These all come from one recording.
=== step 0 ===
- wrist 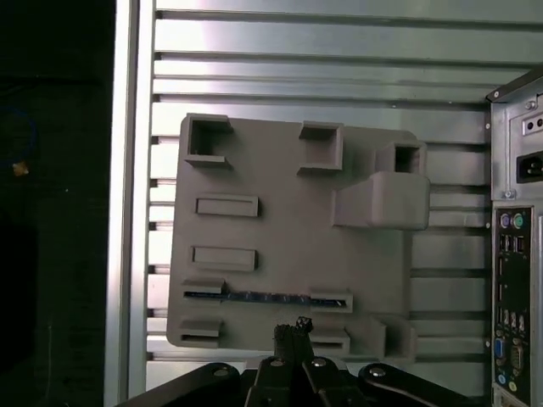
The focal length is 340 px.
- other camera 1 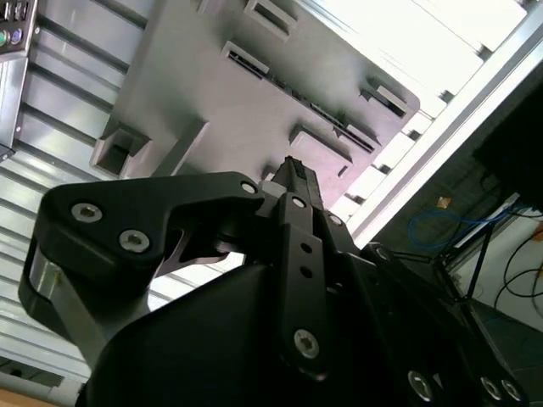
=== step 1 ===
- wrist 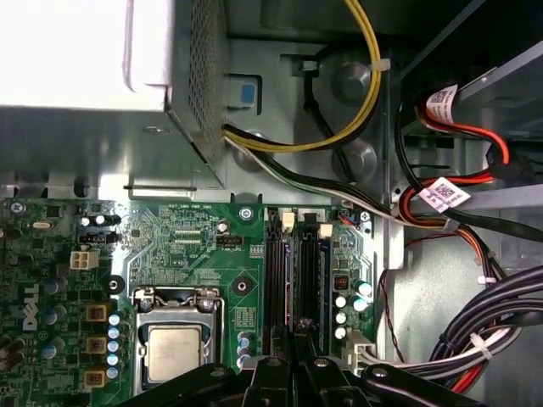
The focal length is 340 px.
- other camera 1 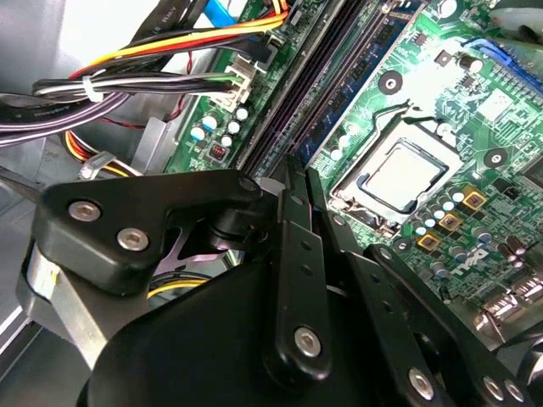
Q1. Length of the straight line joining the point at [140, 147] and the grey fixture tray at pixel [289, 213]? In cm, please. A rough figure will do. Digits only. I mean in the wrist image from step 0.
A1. 15

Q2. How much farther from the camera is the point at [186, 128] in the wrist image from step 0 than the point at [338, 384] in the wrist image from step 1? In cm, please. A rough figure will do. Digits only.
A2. 18

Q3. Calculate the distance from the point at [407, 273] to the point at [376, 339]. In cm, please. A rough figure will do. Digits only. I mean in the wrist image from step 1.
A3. 5

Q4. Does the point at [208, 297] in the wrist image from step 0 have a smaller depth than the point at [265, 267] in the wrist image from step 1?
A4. No.

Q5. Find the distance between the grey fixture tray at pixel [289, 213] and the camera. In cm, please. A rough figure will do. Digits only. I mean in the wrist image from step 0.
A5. 30

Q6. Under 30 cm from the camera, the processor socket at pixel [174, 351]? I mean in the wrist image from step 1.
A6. Yes.

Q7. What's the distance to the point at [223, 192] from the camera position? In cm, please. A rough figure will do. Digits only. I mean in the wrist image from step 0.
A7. 30

